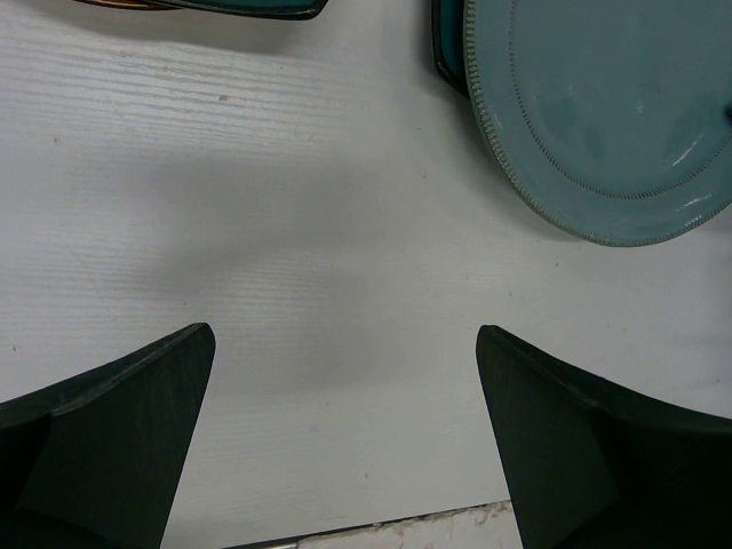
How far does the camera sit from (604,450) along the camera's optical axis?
0.072 meters

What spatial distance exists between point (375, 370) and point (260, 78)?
175mm

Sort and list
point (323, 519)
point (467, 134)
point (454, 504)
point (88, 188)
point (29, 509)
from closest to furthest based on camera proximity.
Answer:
point (29, 509)
point (88, 188)
point (467, 134)
point (323, 519)
point (454, 504)

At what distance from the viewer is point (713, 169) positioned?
0.276 m

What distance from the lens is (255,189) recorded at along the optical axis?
226 mm

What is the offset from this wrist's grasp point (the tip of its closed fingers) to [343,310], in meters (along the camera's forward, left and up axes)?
(0.110, 0.004, 0.000)

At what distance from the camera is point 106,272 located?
214 millimetres

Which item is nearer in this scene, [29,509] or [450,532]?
[29,509]

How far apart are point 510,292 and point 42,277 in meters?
0.262

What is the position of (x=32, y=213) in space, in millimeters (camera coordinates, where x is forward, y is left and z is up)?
(198, 147, 31)

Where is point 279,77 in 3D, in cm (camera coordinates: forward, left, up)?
(21.4, 3.9, 9.9)

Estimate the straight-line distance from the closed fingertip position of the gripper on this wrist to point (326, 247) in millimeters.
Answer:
104

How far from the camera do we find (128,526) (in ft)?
0.316

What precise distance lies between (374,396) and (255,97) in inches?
7.29

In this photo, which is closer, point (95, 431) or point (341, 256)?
point (95, 431)

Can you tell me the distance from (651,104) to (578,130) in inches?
2.00

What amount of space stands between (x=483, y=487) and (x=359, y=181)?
0.823 ft

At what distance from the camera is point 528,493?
10.5 cm

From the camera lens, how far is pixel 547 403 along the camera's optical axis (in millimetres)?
93

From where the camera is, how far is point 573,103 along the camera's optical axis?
0.816ft

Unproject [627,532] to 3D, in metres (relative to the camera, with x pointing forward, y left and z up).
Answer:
(0.070, -0.042, -0.040)

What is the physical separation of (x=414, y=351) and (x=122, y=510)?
0.680 ft

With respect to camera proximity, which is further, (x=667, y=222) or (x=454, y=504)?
(x=454, y=504)

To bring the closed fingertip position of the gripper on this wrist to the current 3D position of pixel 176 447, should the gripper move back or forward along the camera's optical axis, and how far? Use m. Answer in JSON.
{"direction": "back", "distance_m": 0.028}

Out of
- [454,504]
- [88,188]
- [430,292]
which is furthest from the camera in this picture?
[454,504]

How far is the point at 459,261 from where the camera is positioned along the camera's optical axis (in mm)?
275

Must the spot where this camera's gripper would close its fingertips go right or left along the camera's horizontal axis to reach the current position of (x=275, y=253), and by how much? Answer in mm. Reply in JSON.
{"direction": "left", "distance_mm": 40}
